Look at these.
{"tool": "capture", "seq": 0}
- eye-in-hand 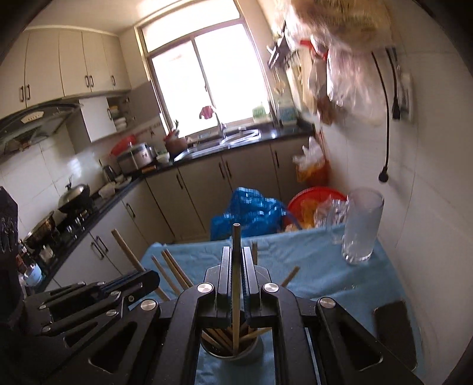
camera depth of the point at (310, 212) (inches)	31.0
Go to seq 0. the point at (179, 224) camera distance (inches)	66.9
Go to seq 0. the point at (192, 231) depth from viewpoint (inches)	67.7
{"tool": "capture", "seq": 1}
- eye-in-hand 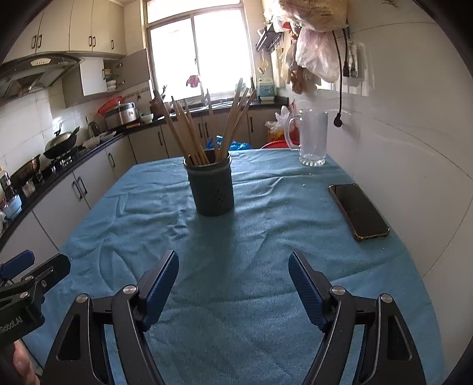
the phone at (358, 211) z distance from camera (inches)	11.0
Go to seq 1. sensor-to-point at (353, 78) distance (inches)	15.6
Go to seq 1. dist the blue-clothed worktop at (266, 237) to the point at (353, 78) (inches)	23.9
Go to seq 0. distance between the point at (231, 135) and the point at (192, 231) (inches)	39.4
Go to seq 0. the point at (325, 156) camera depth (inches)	39.6
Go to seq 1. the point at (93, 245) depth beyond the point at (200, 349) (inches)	5.4
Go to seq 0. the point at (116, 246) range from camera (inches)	40.6
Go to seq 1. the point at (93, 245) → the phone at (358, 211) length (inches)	20.8
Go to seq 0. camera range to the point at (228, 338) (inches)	8.0
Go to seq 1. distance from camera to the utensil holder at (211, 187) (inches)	11.6
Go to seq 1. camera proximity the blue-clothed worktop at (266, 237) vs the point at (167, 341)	point at (167, 341)
